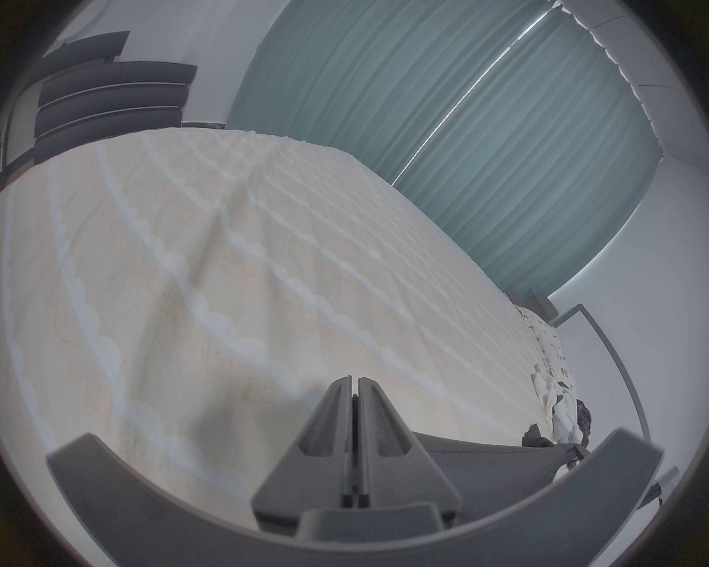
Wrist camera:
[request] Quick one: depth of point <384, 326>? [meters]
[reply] 0.215 meters.
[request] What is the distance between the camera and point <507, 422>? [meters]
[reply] The camera is 0.231 meters from point <507, 422>.
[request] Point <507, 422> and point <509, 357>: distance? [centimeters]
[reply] That's roughly 25.7 centimeters.
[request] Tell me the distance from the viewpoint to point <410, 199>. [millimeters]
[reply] That's 1298 millimeters.
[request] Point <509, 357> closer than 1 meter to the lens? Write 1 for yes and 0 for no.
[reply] 1
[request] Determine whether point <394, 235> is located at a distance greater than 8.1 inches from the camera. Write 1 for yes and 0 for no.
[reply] 1
